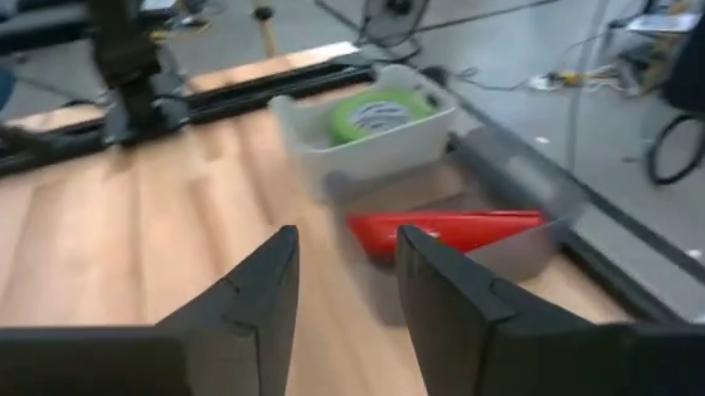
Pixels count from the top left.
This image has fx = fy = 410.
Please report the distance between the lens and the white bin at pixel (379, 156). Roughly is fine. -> I'd estimate 0.44 m.
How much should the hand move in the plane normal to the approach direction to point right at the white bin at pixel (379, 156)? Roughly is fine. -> Move 0.06 m right and 0.08 m down.
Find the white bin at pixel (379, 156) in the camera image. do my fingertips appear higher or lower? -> In the camera image, the fingertips appear lower than the white bin at pixel (379, 156).
